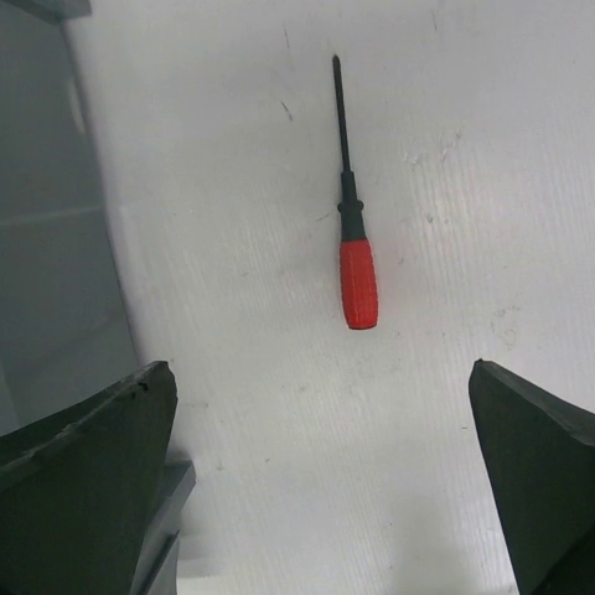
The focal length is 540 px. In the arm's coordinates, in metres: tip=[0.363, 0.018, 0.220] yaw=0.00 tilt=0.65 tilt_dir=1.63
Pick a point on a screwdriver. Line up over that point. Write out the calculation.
Screwdriver: at (356, 268)
Going straight down, the gripper lands at: (338, 260)
Gap right in the picture: about 0.011 m
Gap up in the picture: about -0.003 m
Picture right, in the arm's axes = (cos(yaw), sin(yaw)) = (cos(0.00), sin(0.00)) = (1.000, 0.000)
Picture up, in the arm's axes = (-sin(yaw), cos(yaw)) = (0.000, 1.000)
Move = gap right * picture right + gap up * picture up = 0.011 * (1.000, 0.000) + (-0.003) * (0.000, 1.000) = (0.011, -0.003) m
Goal = tip + move = (0.363, 0.018) + (0.011, -0.003) = (0.374, 0.015) m
Distance to move = sqrt(0.011^2 + (-0.003)^2) = 0.011 m
Already lined up (within 0.02 m)? 0.011 < 0.02, so yes
